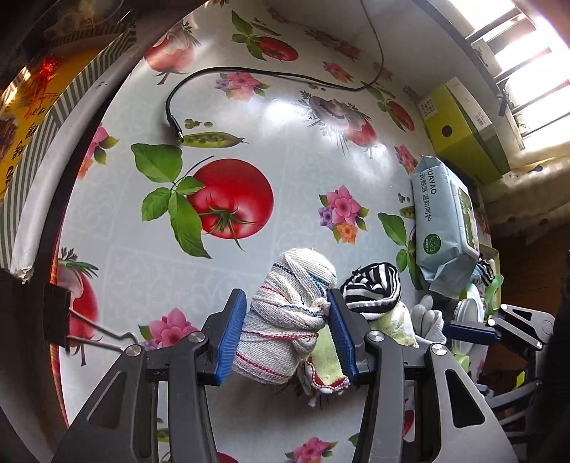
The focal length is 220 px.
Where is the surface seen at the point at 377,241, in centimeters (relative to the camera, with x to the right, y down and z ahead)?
(9.7, 0.2, 21.2)

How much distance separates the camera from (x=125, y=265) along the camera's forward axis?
0.413ft

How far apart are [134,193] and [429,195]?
12.05 inches

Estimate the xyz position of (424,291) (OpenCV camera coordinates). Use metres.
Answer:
(0.179, 0.067, 0.231)

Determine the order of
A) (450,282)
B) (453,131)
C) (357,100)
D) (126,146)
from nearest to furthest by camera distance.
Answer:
(126,146) < (450,282) < (357,100) < (453,131)

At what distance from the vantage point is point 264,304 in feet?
0.34

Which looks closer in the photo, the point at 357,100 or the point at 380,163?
the point at 380,163

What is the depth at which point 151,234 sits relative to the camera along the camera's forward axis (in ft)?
0.45

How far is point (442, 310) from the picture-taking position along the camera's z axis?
0.21 meters

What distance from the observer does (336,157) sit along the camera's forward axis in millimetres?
214

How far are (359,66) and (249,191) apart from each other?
14.51 inches

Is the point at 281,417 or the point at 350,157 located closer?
the point at 281,417

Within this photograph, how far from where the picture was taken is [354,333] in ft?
0.26

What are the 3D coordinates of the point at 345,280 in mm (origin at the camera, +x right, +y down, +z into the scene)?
(52, 35, 177)

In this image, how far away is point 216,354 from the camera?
0.07m

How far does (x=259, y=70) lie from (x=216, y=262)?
224 mm

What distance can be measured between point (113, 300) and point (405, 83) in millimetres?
627

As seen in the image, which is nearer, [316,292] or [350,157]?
[316,292]

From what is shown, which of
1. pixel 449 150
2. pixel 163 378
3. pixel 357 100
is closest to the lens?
pixel 163 378

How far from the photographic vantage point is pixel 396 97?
1.073 feet

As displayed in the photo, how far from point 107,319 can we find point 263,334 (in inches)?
4.66

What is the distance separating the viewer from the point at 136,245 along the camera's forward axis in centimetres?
13.2

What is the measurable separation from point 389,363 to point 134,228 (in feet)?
0.56
